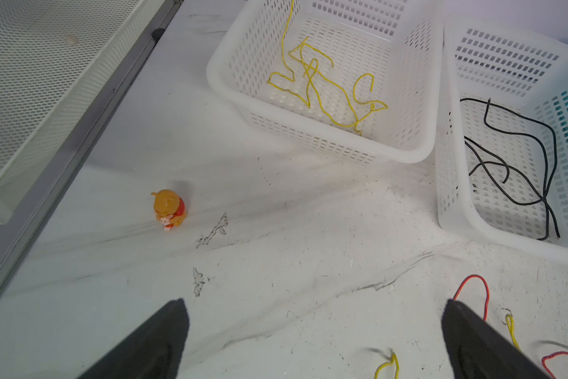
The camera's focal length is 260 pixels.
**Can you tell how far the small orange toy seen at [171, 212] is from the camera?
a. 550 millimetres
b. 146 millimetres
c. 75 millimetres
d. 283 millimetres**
d.

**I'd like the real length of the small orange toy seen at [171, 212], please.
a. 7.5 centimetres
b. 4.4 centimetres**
b.

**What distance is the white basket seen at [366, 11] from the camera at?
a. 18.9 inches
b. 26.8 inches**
a.

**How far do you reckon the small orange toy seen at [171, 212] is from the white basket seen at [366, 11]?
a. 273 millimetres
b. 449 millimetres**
b.

